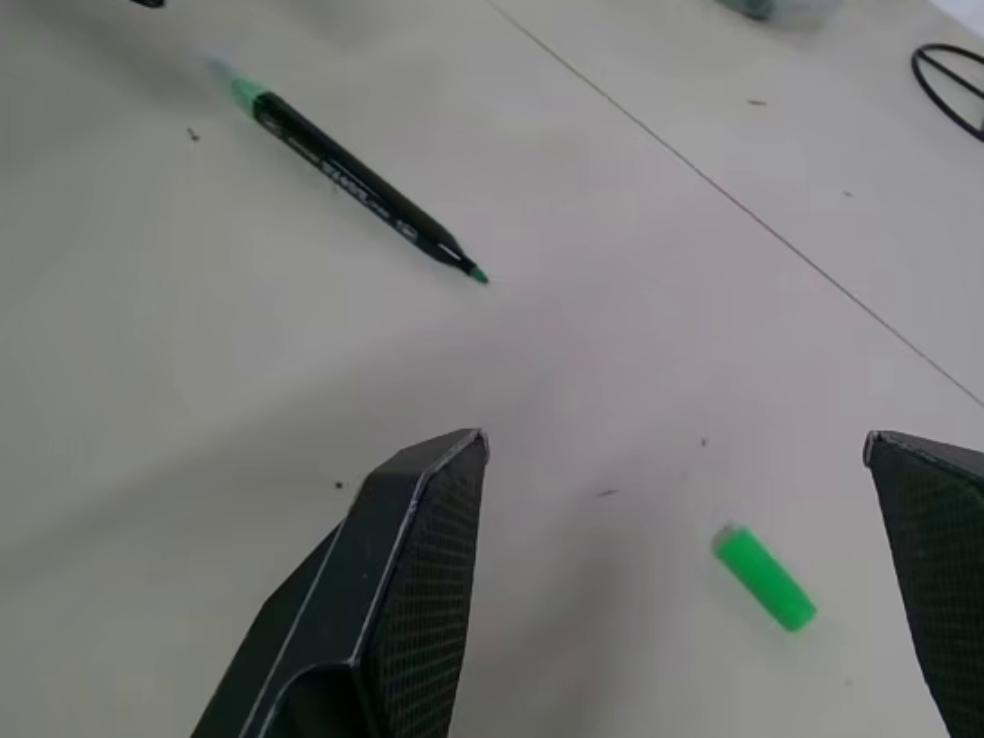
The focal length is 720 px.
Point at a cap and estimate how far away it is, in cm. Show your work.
Pixel: (764, 579)
Endpoints: (720, 528), (807, 623)
Size in the image = sqrt((807 - 720)^2 + (623 - 528)^2) = 129 px
True size ≈ 3.8 cm
Distance = focal length * true size / size in the image = 720 * 3.8 / 129 = 21.2 cm
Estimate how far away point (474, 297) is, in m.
0.254
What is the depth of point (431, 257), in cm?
25.8
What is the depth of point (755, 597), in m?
0.219
